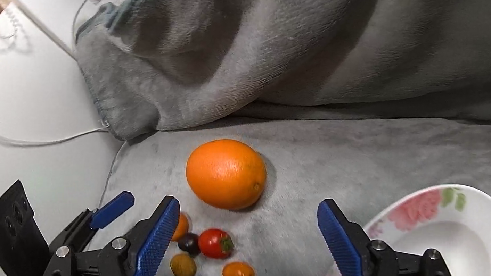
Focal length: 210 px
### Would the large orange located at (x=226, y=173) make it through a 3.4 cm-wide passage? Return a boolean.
False

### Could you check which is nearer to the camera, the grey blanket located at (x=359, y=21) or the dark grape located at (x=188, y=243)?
grey blanket

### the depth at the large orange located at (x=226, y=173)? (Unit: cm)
16.8

